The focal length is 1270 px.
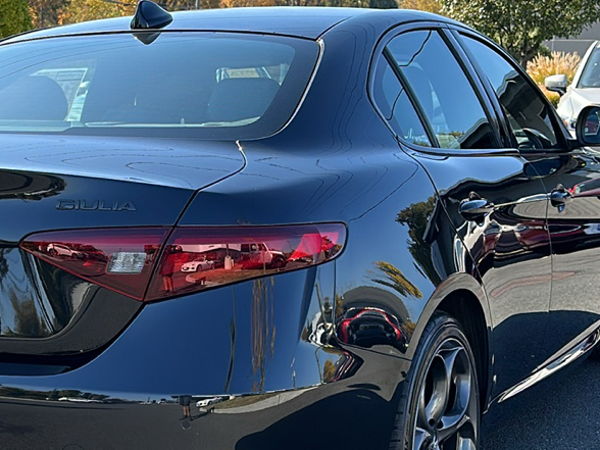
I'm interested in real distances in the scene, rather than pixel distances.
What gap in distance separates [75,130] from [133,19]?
2.84 feet

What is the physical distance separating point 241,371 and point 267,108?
88cm

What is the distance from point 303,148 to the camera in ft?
10.1

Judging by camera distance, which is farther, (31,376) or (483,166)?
(483,166)

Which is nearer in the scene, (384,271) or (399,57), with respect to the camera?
(384,271)

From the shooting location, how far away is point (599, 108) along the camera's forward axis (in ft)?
16.9

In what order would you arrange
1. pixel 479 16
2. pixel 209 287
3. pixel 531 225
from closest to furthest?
pixel 209 287 → pixel 531 225 → pixel 479 16

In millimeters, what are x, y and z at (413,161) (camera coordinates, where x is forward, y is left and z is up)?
(3407, -295, 164)

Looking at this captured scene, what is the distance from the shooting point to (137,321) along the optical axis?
259 cm

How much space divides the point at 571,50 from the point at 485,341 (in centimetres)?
2851

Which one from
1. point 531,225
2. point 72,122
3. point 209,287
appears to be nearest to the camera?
point 209,287

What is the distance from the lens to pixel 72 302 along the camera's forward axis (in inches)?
104

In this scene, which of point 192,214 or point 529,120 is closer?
point 192,214

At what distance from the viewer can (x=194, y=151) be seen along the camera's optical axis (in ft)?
9.70

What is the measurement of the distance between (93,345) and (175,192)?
1.19 ft

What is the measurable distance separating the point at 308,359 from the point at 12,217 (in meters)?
0.70

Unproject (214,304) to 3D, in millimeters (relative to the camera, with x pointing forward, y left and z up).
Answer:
(2602, 175, -163)

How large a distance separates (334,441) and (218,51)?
4.23 feet

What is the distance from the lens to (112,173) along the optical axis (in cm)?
273

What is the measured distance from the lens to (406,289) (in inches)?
121

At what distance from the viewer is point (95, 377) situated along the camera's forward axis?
2.59m

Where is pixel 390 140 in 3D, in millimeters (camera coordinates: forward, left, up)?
(3408, -234, 221)

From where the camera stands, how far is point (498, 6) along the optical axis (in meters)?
22.0
